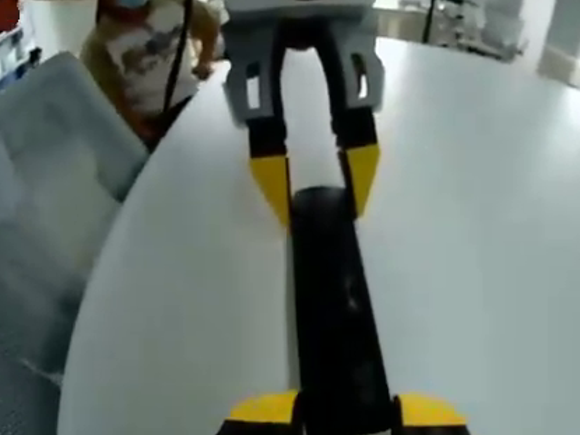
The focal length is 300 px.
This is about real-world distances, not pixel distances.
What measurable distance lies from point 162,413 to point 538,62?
3656 mm

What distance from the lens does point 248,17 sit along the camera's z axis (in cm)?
13.7

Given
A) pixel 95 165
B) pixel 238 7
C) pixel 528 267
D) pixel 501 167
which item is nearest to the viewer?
pixel 238 7

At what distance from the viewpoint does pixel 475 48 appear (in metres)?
2.036

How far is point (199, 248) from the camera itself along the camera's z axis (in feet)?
0.638

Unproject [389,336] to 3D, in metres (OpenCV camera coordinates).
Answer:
(0.051, 0.062, 0.140)

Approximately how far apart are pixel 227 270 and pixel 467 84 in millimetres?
472

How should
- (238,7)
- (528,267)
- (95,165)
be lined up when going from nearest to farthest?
(238,7), (528,267), (95,165)

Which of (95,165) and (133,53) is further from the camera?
(133,53)

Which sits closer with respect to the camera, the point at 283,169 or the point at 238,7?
the point at 238,7

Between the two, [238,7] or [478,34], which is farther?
[478,34]

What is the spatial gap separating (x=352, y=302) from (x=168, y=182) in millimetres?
199

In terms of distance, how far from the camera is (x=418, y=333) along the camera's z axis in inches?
5.44

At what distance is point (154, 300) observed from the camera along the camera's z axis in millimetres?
169

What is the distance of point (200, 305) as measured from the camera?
164 mm

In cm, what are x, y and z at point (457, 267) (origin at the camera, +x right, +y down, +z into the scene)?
(10.5, 3.0, 16.3)

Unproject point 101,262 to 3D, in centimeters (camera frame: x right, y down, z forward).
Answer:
(-14.9, 2.9, 19.5)

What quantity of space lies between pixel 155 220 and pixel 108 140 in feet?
0.432

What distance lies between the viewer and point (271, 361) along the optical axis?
0.452 ft

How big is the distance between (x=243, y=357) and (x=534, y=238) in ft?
0.733

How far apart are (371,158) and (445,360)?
12.3 centimetres

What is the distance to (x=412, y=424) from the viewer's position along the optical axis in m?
0.071

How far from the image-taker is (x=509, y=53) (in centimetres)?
192.4
